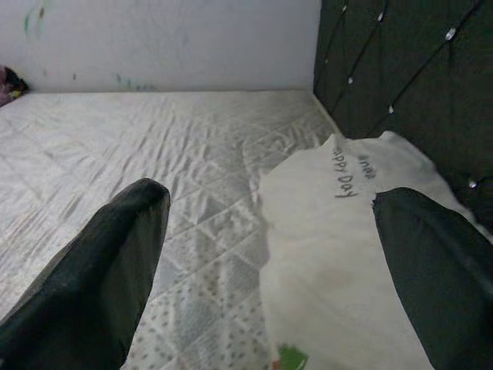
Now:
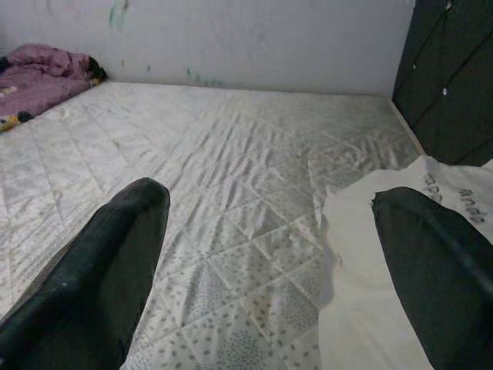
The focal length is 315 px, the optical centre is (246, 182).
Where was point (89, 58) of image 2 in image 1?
[6, 70]
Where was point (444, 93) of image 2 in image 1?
[350, 82]
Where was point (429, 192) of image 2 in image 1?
[336, 160]
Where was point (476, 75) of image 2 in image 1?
[369, 65]
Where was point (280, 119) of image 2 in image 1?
[214, 117]
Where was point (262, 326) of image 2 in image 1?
[213, 294]
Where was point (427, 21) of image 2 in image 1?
[331, 21]
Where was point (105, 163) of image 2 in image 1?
[40, 173]
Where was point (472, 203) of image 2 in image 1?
[367, 164]
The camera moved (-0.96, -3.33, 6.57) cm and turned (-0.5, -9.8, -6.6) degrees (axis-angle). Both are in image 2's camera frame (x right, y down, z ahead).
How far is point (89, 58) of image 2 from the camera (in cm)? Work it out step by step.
Match in image 1: (6, 70)
Lens distortion: small
With the camera's turn undone = (6, 70) rotated by (0.5, 9.8, 6.6) degrees = (94, 57)
Parallax in x = 94 - 89 = 5 px, too small to triangulate
Estimated depth ≈ 136.2 cm
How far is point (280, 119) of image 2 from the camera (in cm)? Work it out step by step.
Match in image 1: (214, 117)
Lens distortion: small
With the camera's turn undone = (214, 117) rotated by (0.5, 9.8, 6.6) degrees = (276, 114)
Parallax in y = 114 - 119 = -5 px, too small to triangulate
Estimated depth ≈ 108.7 cm
